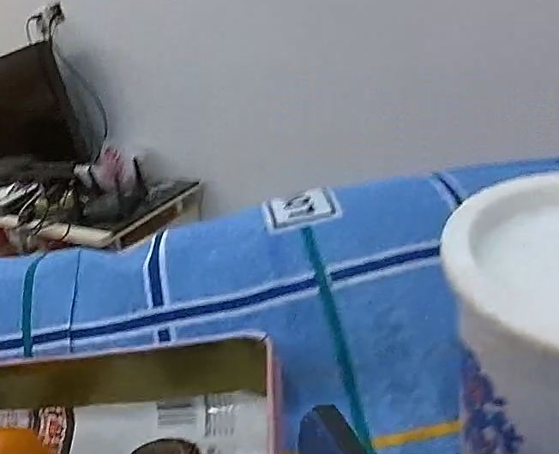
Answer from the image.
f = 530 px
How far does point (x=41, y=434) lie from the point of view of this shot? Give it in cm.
22.0 cm
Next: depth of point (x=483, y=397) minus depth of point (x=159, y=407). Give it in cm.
-8.4 cm
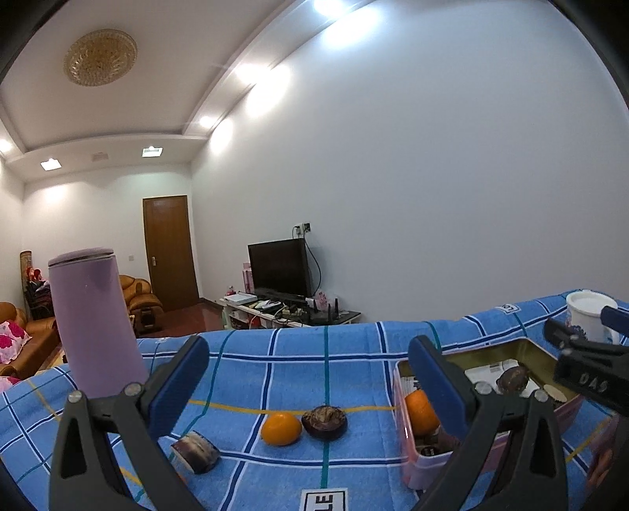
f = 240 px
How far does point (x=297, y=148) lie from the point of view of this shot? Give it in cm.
182.1 cm
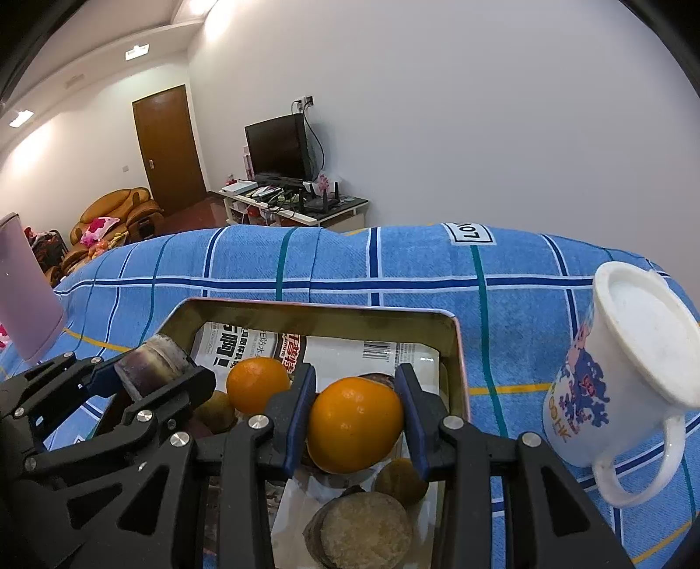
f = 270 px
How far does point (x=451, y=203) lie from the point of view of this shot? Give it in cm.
109.0 cm
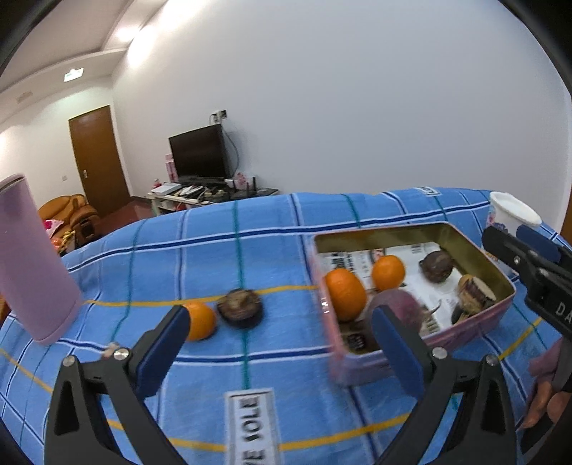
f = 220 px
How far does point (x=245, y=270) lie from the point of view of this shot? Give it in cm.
25.7 cm
